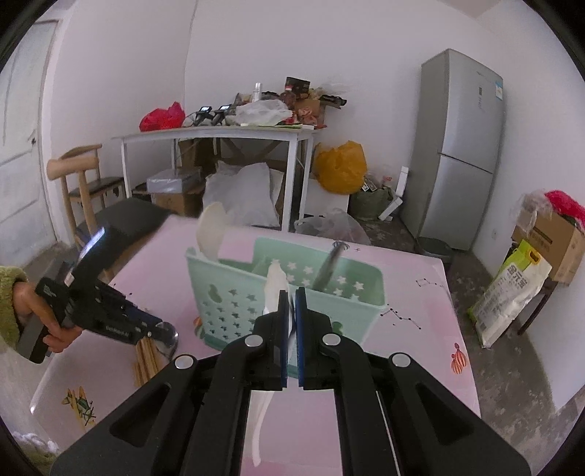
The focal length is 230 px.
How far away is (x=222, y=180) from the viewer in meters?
1.391

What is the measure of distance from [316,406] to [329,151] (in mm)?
1648

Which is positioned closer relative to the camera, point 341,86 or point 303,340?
point 303,340

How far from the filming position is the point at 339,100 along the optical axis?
5.278 feet

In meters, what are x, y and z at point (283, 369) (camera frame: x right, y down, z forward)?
(-0.002, 0.043, 0.068)

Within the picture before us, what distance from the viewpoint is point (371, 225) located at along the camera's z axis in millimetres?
1812

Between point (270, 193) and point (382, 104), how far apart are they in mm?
1344

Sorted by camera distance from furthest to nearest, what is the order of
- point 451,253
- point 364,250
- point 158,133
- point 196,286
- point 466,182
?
point 466,182 → point 451,253 → point 158,133 → point 364,250 → point 196,286

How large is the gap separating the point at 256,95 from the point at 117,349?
1.466 metres

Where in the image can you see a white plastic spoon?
[276,282]

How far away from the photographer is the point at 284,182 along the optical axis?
156.4 centimetres

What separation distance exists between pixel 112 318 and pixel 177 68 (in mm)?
2730

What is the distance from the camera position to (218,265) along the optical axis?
0.189m

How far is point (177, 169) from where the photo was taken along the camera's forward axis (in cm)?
146.0

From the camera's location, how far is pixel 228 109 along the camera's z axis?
3.950ft

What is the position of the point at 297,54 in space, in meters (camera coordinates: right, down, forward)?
(0.075, -1.756, 1.572)

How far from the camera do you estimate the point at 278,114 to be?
0.884 m

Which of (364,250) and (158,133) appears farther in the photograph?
(158,133)

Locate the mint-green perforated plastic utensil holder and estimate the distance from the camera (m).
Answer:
(256, 293), 0.187 m
